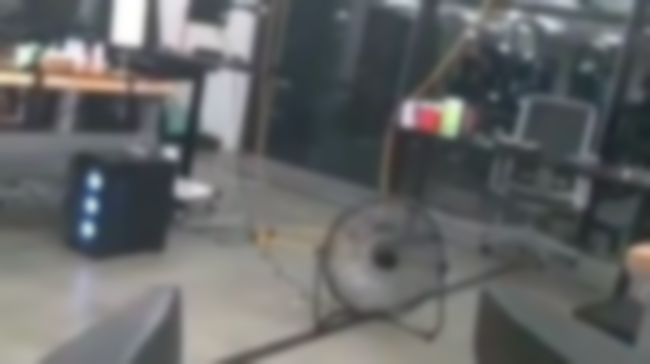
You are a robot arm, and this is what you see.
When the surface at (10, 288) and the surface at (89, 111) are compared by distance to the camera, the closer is the surface at (10, 288).
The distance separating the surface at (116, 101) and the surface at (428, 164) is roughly 6.2 feet.
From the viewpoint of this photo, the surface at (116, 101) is 12.5 feet away.
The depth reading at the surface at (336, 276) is 11.1 feet.
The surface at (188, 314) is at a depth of 10.5 feet.
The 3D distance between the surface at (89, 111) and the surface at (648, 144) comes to 9.9 feet.
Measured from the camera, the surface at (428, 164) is 15.3 feet away.
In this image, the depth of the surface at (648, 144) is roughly 14.5 feet.
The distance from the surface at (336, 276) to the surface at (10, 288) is 4.5 feet.
